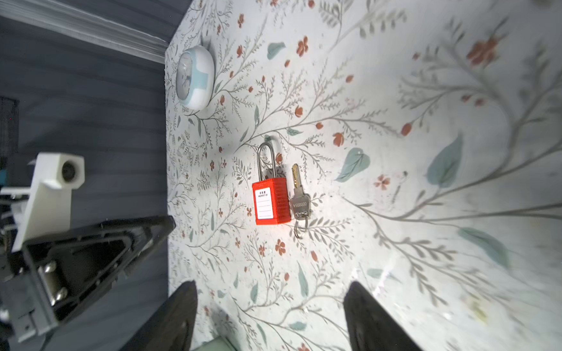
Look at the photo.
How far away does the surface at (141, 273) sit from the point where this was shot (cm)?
58.1 centimeters
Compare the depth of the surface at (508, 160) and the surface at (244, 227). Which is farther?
The surface at (244, 227)
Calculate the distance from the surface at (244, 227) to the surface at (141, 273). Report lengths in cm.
47.0 centimeters
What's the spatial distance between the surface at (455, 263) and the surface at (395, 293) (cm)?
4.4 centimeters
